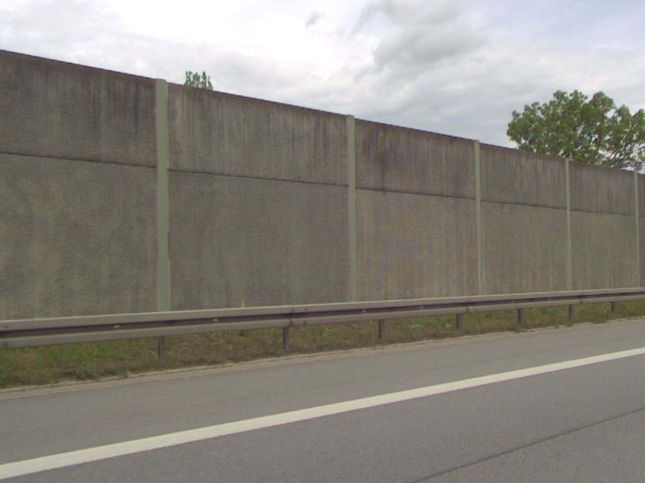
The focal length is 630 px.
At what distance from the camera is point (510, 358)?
899 centimetres

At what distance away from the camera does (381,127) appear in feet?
44.0

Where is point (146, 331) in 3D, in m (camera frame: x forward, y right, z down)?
(8.02, -2.19, 1.08)

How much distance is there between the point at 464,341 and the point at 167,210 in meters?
5.45

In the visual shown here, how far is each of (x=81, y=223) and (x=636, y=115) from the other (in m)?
49.0

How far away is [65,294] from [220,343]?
7.68ft

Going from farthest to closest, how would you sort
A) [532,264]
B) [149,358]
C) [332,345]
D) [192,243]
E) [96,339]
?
1. [532,264]
2. [192,243]
3. [332,345]
4. [149,358]
5. [96,339]

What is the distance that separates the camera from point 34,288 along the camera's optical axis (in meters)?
9.23

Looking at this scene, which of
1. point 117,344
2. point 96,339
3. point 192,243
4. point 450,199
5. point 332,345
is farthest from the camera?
point 450,199

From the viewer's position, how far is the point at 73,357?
805cm

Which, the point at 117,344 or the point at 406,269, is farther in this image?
the point at 406,269

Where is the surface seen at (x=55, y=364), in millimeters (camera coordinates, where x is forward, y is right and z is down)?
(7783, -3208, 1436)

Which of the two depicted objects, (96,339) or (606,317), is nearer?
(96,339)

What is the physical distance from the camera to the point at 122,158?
1007cm

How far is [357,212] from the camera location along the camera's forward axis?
12.9 meters

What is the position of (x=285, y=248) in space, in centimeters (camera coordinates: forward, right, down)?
(1179, -67, 12)

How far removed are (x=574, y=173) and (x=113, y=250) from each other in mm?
13195

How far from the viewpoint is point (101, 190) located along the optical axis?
9884 mm

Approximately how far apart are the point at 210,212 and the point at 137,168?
140 cm

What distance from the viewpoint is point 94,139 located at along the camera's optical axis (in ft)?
32.4

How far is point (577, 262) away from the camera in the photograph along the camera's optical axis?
57.9 feet

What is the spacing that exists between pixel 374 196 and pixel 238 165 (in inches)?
127
